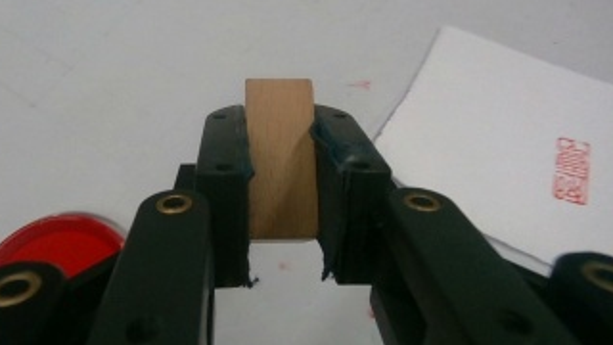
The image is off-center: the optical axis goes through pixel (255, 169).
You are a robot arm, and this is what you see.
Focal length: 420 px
Input: Suppose the camera sits at the origin with axes x right, y up, z backward. Where, in centimetres, is the red rectangular stamp impression?
Output: (14.3, -0.1, -18.6)
